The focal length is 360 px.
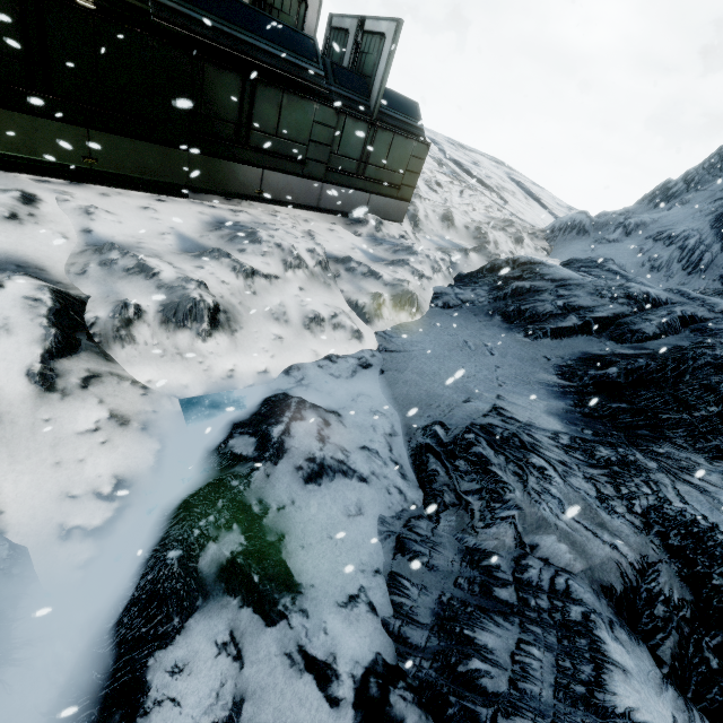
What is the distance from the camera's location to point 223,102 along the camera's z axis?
7.91 m

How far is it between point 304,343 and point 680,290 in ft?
34.8

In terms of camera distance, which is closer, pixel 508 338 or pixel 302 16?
pixel 508 338

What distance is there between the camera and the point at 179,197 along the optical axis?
28.0ft

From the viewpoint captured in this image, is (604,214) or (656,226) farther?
(604,214)

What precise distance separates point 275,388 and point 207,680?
3636 millimetres

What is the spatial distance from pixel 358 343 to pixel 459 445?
3.00 metres

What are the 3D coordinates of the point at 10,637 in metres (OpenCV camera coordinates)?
(-2.65, 2.08, 2.73)

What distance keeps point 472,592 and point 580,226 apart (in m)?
23.7

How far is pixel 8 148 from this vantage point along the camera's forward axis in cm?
655

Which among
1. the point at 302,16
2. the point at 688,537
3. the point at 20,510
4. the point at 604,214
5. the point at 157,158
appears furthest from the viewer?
the point at 604,214

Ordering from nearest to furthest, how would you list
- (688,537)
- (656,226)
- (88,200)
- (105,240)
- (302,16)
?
(688,537), (105,240), (88,200), (302,16), (656,226)

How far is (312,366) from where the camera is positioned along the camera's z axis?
6.29 metres

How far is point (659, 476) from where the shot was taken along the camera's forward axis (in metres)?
4.12

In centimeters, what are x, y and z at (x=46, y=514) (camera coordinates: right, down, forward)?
(-288, 140, 331)

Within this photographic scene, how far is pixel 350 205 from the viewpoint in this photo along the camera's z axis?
11289mm

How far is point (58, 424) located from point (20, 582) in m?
1.46

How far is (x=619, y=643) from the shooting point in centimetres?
278

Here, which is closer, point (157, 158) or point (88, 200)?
point (88, 200)

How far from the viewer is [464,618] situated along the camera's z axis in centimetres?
313

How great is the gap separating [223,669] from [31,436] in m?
2.89

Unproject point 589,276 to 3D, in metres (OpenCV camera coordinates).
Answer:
(9.70, -3.63, 15.41)

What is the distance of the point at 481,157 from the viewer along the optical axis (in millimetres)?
45719
